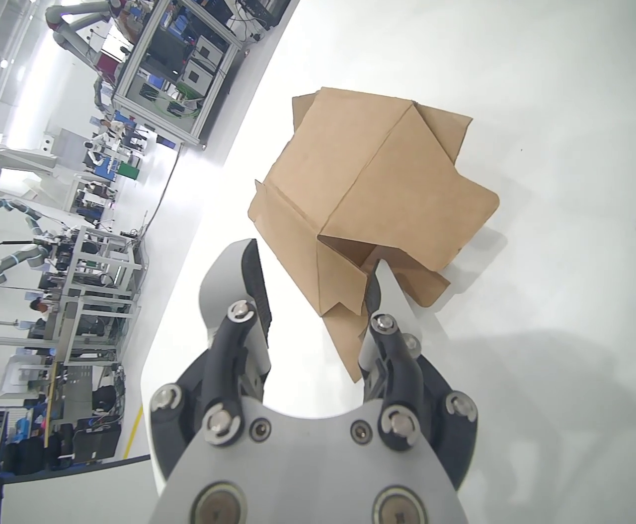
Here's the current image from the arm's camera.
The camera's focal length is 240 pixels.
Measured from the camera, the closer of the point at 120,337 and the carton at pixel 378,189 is the carton at pixel 378,189.
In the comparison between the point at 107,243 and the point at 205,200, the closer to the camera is the point at 205,200.
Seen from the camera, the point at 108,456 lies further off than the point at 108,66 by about 0.58 m.
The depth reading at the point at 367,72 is 0.22 m.
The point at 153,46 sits 2.35 m from the camera.
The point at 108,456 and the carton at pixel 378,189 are 4.36 m apart.
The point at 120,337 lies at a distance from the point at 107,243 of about 1.50 m.
